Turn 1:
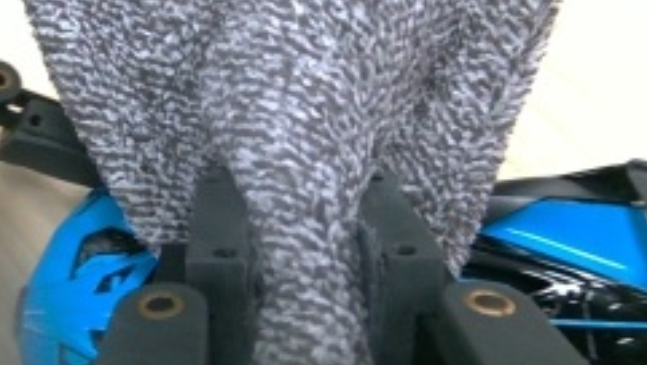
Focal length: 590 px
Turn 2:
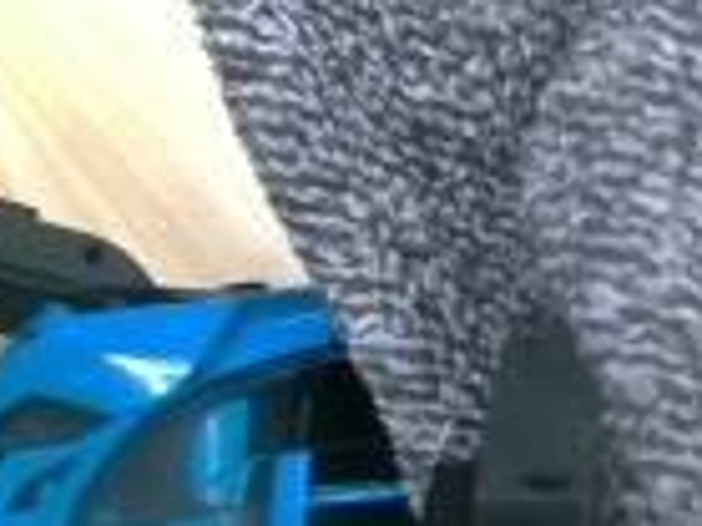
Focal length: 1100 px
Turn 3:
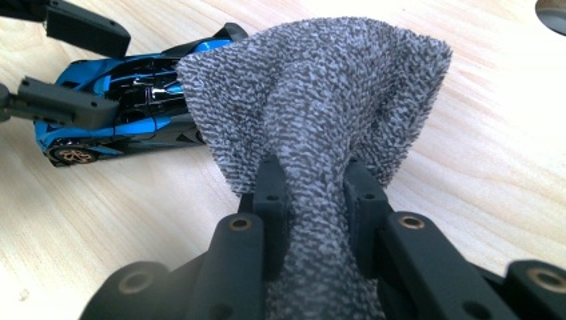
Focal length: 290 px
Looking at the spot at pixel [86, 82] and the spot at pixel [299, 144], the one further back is the spot at pixel [86, 82].
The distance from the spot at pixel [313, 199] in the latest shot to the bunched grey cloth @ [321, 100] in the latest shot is 2.9 centimetres.
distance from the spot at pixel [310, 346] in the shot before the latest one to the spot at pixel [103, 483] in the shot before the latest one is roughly 3.0 centimetres
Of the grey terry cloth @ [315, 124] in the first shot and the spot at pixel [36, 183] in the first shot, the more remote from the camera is the spot at pixel [36, 183] in the first shot.
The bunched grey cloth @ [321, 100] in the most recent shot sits 8.4 centimetres from the camera.
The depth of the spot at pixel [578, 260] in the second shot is 8.2 centimetres.
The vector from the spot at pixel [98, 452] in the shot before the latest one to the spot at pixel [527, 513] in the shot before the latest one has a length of 9.0 centimetres.
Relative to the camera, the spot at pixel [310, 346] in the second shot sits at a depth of 14.3 centimetres.
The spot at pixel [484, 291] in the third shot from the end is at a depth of 7.3 centimetres.
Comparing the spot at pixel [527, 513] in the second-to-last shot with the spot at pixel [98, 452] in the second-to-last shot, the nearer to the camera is the spot at pixel [527, 513] in the second-to-last shot.
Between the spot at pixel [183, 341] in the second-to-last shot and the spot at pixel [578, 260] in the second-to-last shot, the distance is 7.5 centimetres.
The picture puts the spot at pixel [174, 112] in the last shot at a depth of 16.6 centimetres.
